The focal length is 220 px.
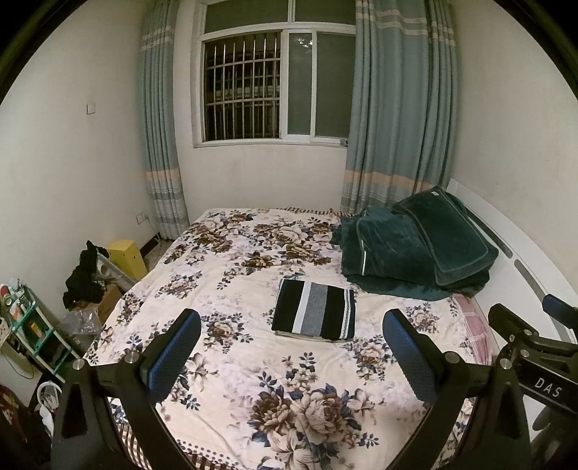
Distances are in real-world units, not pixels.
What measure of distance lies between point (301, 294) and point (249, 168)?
4.544ft

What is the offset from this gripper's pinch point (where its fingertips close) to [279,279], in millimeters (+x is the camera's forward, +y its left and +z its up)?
(982, 54, -151)

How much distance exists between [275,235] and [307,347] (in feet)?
2.655

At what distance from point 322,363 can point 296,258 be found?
25.07 inches

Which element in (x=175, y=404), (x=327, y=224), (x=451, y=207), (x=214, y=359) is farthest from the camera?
(x=327, y=224)

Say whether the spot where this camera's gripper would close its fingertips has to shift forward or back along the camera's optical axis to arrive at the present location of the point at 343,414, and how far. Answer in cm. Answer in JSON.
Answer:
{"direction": "forward", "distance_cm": 42.4}

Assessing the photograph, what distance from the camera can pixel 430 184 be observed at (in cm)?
158.7

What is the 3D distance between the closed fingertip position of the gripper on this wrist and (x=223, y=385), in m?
0.718

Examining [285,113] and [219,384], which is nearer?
[219,384]

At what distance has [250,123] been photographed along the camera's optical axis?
1.888 metres

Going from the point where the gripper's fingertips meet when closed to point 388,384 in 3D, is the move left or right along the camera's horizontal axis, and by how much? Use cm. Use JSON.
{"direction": "right", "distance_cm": 36.3}

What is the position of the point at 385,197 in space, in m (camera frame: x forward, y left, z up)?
(1.757, -0.819, 0.384)

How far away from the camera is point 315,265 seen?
3.934 ft

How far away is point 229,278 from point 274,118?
60.26 inches

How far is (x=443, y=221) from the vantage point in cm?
105.2

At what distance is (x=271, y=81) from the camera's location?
1.653 metres

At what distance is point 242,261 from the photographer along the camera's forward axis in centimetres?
122.6

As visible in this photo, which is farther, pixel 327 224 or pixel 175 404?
pixel 327 224

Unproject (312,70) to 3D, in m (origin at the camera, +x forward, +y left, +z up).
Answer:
(1.469, -0.190, 1.476)

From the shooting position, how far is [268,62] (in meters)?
1.554

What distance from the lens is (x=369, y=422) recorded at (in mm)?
517

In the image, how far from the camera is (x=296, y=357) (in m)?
0.756

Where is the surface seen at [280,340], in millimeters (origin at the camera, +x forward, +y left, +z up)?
(820, 41, -390)

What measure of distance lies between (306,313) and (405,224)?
779 millimetres

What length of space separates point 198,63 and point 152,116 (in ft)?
2.228

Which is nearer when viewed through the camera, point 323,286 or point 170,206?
point 323,286

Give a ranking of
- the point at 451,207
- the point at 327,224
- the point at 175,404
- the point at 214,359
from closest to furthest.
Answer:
the point at 175,404
the point at 214,359
the point at 451,207
the point at 327,224
